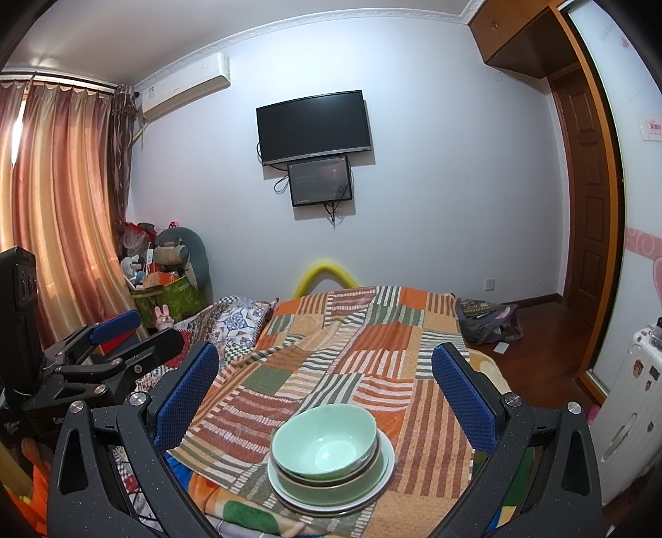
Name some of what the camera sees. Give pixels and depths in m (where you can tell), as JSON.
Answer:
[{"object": "white suitcase", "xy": [629, 414]}, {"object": "air conditioner", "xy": [186, 85], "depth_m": 1.330}, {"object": "curtains", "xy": [54, 199]}, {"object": "grey plush toy", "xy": [182, 253], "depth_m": 1.650}, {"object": "green box", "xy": [174, 300], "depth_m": 1.518}]

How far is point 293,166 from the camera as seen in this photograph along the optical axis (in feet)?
4.97

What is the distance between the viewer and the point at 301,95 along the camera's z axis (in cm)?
143.5

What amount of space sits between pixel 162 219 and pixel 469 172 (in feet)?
7.82

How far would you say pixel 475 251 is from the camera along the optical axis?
5.282 feet

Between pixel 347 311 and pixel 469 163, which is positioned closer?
pixel 347 311

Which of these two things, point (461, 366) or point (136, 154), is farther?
point (136, 154)

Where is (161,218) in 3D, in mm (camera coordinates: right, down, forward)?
(-1351, -474, 1789)

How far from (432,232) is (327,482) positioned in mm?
1655

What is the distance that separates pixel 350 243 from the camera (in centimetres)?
170.0

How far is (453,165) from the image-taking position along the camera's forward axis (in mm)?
1460

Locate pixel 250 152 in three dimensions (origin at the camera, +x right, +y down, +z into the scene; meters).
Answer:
(-0.513, -0.856, 1.590)

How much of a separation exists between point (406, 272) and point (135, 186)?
2.40 metres

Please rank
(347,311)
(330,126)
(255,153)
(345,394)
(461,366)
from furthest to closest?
(255,153)
(330,126)
(347,311)
(345,394)
(461,366)

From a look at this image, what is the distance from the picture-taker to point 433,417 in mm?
369

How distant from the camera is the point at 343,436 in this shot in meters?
0.32

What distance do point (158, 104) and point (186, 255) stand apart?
4.288 feet

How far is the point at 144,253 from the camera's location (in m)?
1.62
